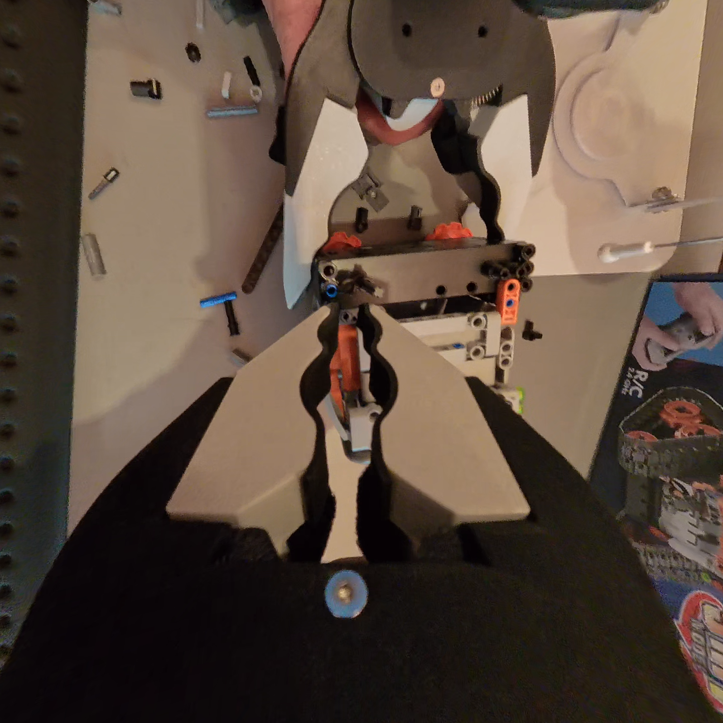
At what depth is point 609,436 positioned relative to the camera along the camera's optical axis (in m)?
0.33

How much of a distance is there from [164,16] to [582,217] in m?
0.32

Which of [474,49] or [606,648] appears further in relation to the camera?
[474,49]

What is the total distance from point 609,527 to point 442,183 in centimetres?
25.3

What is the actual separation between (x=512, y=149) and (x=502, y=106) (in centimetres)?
2.0

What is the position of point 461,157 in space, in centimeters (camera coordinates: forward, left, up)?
(18.2, -5.1, 10.5)

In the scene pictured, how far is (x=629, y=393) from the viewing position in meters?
0.32

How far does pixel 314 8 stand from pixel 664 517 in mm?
377

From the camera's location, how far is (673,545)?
27.2 centimetres

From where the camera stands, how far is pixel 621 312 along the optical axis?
315 mm

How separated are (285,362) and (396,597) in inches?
2.45

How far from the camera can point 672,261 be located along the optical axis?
316 mm

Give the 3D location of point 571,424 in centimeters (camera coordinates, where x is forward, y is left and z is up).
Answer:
(32.8, -18.4, -5.2)

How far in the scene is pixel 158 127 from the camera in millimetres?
214

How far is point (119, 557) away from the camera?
0.06m

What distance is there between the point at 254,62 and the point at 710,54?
1.152ft

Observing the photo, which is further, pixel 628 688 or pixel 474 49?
pixel 474 49

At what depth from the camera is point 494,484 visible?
71mm

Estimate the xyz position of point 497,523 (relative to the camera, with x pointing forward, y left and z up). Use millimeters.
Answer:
(65, -23, -27)

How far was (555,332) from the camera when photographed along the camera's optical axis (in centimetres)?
30.6
